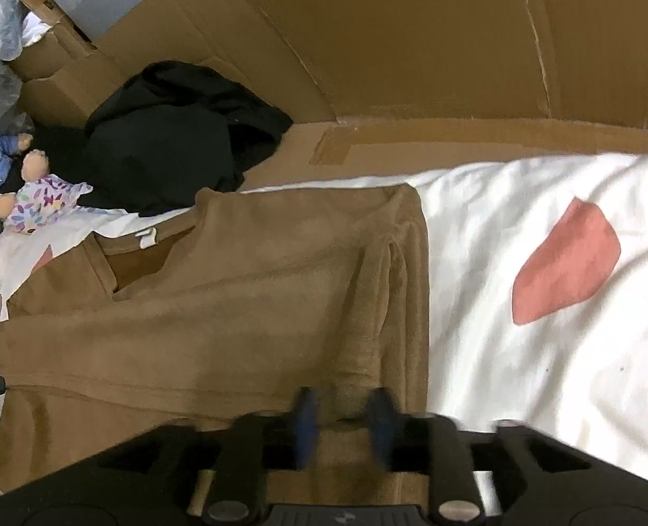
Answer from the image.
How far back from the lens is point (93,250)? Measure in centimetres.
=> 40.7
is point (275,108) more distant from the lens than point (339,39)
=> Yes.
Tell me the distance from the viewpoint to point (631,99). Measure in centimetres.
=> 20.3
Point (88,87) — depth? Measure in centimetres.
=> 49.6
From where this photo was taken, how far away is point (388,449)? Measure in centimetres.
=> 8.7
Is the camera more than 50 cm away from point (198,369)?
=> No.
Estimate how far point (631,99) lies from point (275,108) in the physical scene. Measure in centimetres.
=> 35.1
